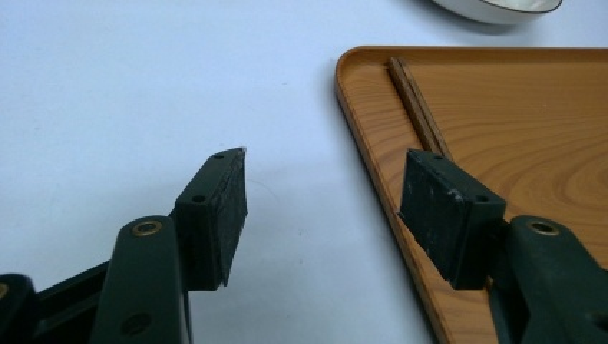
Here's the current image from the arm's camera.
- Find the depth of the chopsticks at (418,108). Round it. Reply in plain English.
- The depth is 20 centimetres.
- What's the camera's distance to the surface at (360,303)? Round it. Reply in plain English.
- Estimated at 14 centimetres.
- i need the depth for the surface at (492,88)
Round it. Reply in plain English.
- 23 centimetres or so.
- Distance, the chopsticks at (418,108) to the surface at (574,155)? Round it. Reply in plain English.
- Roughly 12 centimetres.
- the surface at (266,106) further than 30 centimetres from cam
Yes or no?
- no
- Quick one: the surface at (574,155) nearer the lens than the surface at (591,248)? Yes or no?
- no
- Depth estimate for the surface at (446,56), please. Round it. Reply in plain English.
- About 23 centimetres.
- Tell me the distance from the camera to the surface at (554,184). Round it. Reply in plain English.
- Its depth is about 20 centimetres.
